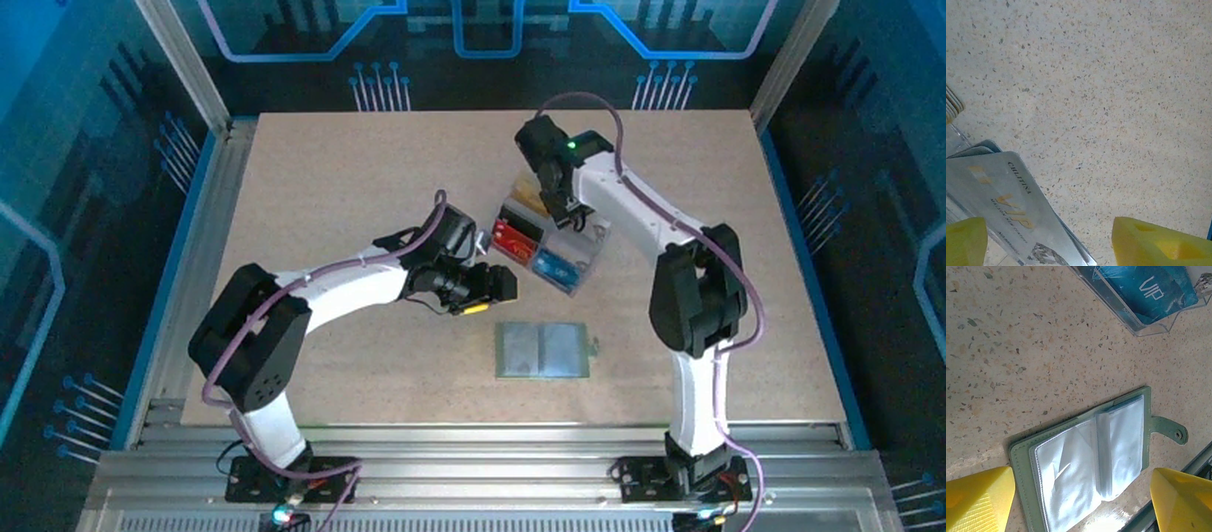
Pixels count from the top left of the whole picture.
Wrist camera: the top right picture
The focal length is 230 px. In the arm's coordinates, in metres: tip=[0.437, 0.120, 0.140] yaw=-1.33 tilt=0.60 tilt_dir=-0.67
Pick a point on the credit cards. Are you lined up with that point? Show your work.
Credit cards: at (1004, 205)
Spot straight below the gripper: (1032, 213)
Offset right in the image ≈ -0.009 m
Offset up in the image ≈ 0.001 m
Image right, in the arm's axes = (cos(yaw), sin(yaw)) = (cos(-1.33), sin(-1.33)) = (0.238, -0.971)
Image up, in the arm's axes = (-sin(yaw), cos(yaw)) = (0.971, 0.238)
Move = offset right × image right + offset up × image up = -0.009 × (0.238, -0.971) + 0.001 × (0.971, 0.238) = (-0.001, 0.009) m
Goal = tip + move = (0.437, 0.120) + (-0.001, 0.009) = (0.436, 0.129) m
Length of the move = √((-0.001)² + 0.009²) = 0.009 m
Lined up (within 0.02 m)? 0.009 < 0.02, so yes
